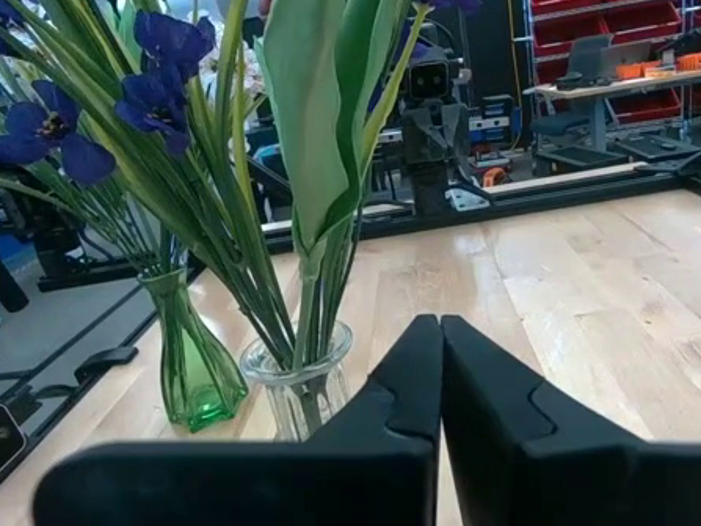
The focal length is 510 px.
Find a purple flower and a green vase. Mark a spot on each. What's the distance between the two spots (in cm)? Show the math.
Purple flower: pixel (39, 124), depth ≈ 16.3 cm
Green vase: pixel (204, 387), depth ≈ 40.9 cm
Gap across the image ≈ 15.8 cm
Depth gap = 40.9 - 16.3 = 24.6 cm
Straight-line distance = √(gap across the image² + depth gap²) = √(15.8² + 24.6²) = 29.2 cm
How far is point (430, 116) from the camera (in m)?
0.574
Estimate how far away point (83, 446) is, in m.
0.402
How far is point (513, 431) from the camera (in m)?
0.060
